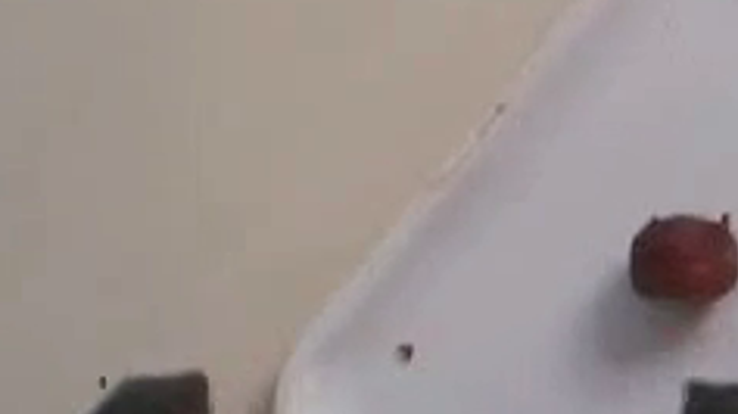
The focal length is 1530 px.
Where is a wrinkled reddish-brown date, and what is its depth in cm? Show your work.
Location: (683, 253)
Edges: (685, 216), (685, 300)
Size in pixels = 300 - 216 = 84 px
Actual size: about 2.0 cm
Distance from the camera = focal length * actual size / size in pixels = 1530 * 2.0 / 84 = 36.4 cm
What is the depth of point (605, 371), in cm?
37.4
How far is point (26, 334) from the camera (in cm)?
41.8
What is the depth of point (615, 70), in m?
0.395
